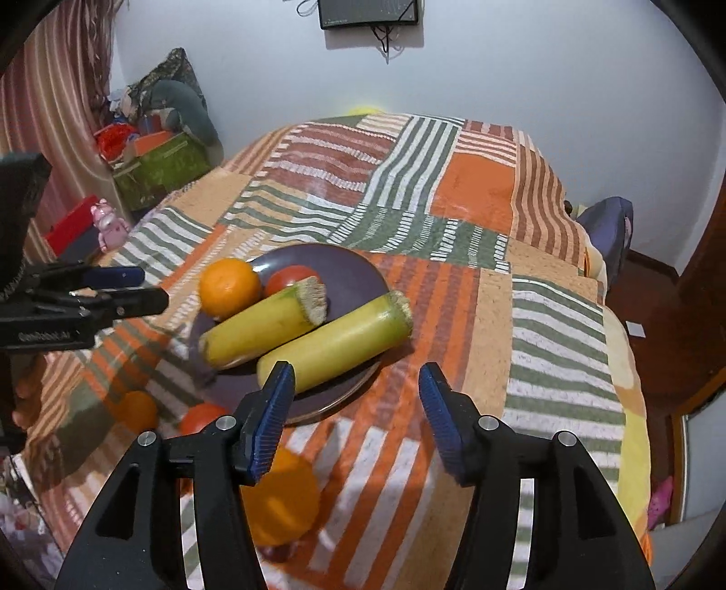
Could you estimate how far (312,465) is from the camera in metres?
0.160

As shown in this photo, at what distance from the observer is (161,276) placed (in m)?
0.324

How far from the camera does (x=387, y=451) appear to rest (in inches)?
6.51

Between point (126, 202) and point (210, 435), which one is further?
point (126, 202)

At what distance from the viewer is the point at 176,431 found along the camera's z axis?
178mm

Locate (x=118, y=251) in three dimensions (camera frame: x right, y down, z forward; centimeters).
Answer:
(-36.9, -7.8, 31.9)

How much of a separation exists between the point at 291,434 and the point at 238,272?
0.148 meters

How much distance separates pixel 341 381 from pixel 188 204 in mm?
402

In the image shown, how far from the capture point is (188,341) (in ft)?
0.767

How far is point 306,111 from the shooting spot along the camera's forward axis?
1.102 meters

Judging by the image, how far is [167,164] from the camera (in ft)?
3.577

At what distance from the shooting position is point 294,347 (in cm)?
19.1

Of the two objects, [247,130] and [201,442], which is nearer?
[201,442]

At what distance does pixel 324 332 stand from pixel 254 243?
0.214m

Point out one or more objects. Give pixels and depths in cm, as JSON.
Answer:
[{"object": "tomato", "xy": [202, 417], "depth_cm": 15.3}]

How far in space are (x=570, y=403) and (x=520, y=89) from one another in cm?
122.2

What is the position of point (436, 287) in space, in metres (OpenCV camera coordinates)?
(0.078, -0.013, 0.259)

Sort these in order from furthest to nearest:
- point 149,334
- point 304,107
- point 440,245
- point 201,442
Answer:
point 304,107, point 440,245, point 149,334, point 201,442
